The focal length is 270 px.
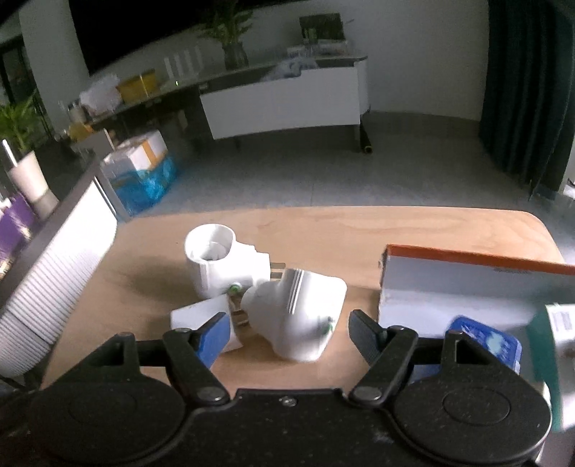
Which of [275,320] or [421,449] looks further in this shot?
[275,320]

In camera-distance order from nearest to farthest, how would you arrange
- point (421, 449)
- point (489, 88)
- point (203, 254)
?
point (421, 449)
point (203, 254)
point (489, 88)

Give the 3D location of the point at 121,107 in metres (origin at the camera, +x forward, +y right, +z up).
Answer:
(1.020, -0.858, 0.734)

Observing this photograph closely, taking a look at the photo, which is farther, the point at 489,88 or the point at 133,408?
the point at 489,88

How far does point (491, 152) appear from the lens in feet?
3.155

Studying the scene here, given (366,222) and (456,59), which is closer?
(366,222)

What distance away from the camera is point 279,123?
943 mm

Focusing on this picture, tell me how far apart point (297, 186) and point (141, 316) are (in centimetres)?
84.8

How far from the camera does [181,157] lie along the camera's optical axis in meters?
1.272

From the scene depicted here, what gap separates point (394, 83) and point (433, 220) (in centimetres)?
123.9

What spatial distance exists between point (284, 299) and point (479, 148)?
1413 mm

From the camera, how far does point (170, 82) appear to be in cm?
107.8

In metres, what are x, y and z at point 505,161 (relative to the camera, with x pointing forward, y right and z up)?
(0.858, 0.972, 0.404)

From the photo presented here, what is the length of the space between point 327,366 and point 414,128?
54.96 inches

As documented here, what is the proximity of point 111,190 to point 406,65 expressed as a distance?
1357 millimetres

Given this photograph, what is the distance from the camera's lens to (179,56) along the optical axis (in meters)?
1.033

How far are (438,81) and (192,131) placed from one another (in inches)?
52.64

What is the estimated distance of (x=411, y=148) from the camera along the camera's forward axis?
3.547 ft

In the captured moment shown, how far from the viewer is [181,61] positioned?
1.055m

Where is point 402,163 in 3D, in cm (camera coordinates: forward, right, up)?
(100.7, 47.3, 37.0)

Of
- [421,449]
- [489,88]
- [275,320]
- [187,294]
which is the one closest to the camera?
[421,449]

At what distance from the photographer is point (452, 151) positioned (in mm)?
1028

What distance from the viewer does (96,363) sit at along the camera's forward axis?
62 millimetres
